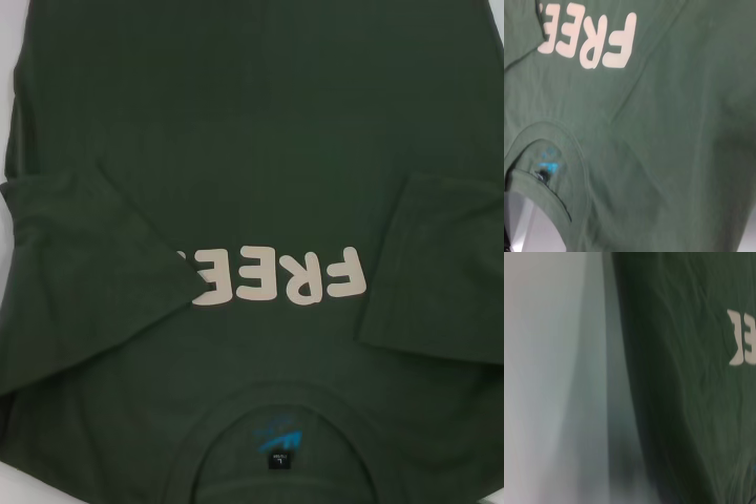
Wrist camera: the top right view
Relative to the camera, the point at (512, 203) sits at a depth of 78.3 centimetres.
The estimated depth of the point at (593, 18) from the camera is 31.6 centimetres.
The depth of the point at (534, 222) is 74.4 centimetres.
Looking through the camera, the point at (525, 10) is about 39.7 centimetres away.
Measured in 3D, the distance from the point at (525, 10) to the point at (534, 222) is 51.6 centimetres.
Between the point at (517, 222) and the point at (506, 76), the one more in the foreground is the point at (506, 76).
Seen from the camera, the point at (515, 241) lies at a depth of 77.1 centimetres.
